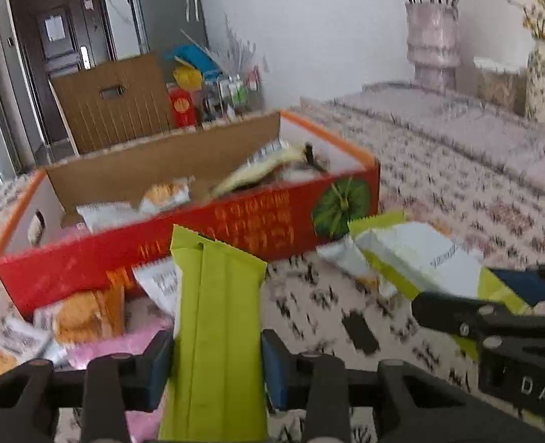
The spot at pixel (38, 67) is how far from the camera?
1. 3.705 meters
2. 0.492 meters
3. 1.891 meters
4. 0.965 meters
1.
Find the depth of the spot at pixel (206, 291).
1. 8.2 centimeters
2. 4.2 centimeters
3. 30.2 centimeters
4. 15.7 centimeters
4.
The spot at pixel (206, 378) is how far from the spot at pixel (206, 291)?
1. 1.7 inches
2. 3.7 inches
1.
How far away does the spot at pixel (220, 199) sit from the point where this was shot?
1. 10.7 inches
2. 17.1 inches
1.
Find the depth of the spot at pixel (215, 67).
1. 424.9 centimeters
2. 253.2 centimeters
2.
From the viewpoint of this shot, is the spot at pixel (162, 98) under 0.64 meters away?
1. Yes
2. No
2.
